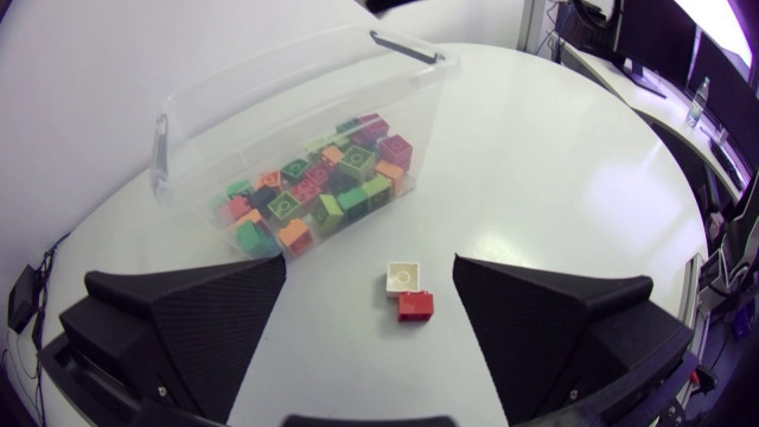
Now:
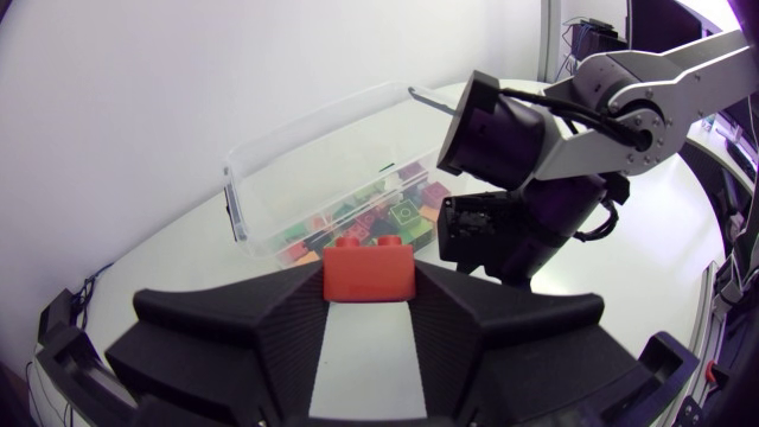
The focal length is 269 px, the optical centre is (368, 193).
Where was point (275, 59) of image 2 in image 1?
[235, 10]
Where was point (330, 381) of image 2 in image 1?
[271, 359]
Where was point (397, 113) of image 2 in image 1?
[357, 60]
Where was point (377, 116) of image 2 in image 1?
[334, 63]
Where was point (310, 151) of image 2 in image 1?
[256, 98]
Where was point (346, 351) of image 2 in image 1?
[289, 325]
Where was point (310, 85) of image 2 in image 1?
[270, 37]
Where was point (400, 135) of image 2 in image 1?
[359, 85]
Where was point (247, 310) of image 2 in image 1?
on the gripper
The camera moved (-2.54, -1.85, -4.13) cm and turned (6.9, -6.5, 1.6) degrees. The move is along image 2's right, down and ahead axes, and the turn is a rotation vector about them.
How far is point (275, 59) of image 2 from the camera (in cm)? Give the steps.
Same point in image 1: (235, 10)
Lens distortion: too large to triangulate
Depth: about 50.1 cm
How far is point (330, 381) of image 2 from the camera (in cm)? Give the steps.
Same point in image 1: (271, 359)
Lens distortion: too large to triangulate
Depth: about 25.1 cm
